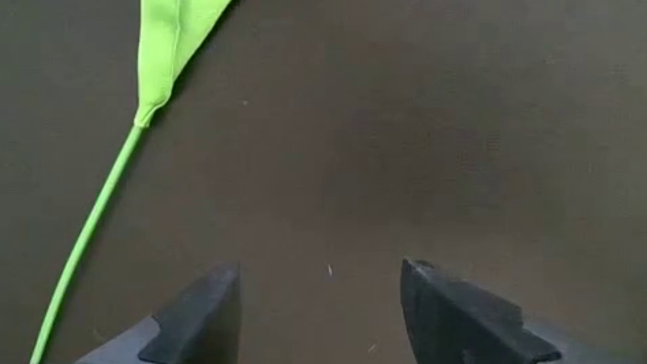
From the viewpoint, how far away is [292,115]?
7.35 inches

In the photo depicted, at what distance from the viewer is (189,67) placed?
0.193 meters

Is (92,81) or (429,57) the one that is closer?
(429,57)

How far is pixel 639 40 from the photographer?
6.22 inches

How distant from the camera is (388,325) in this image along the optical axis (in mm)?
192

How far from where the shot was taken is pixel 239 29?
7.32 inches

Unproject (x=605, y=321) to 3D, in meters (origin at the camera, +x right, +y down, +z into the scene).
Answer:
(0.107, 0.053, 0.173)

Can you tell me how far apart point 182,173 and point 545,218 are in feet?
0.502

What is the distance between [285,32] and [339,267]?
0.102 m

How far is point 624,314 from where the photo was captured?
0.562ft

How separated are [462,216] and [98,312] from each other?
0.190m

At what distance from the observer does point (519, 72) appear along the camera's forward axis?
6.57 inches

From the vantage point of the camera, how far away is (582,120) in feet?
0.541

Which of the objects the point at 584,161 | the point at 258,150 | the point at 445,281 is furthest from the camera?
the point at 258,150

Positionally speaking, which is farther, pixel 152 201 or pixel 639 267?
pixel 152 201

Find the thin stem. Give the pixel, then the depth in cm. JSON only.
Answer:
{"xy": [82, 241], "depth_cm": 21.8}

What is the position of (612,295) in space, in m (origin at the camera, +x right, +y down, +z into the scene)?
(0.108, 0.043, 0.171)

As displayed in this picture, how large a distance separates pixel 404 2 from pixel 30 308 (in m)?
0.250
